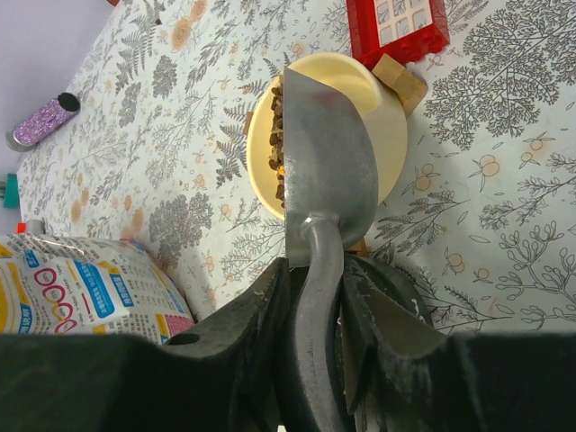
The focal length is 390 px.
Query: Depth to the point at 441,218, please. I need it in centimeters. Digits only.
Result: 27.0
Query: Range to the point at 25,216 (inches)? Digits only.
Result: 33.5
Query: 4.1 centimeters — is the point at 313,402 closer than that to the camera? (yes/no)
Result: No.
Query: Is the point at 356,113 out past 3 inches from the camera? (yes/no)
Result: Yes.
